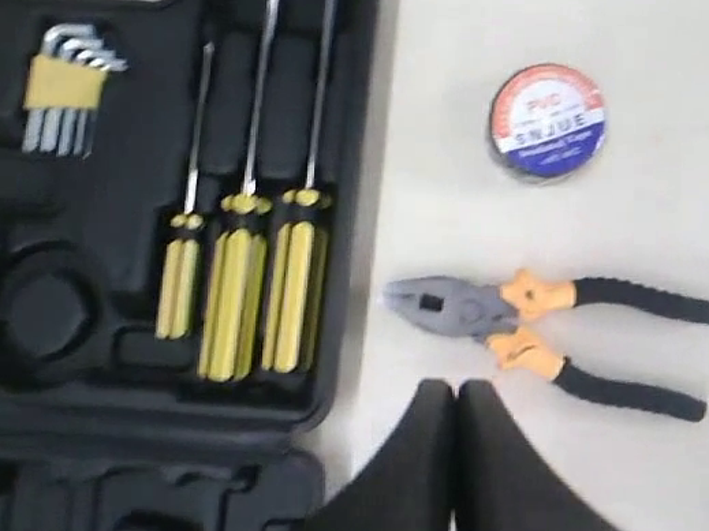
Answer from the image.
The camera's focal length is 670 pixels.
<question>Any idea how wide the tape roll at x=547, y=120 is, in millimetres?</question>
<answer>52mm wide.</answer>
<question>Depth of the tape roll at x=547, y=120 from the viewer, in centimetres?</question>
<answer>It's roughly 30.4cm from the lens.</answer>
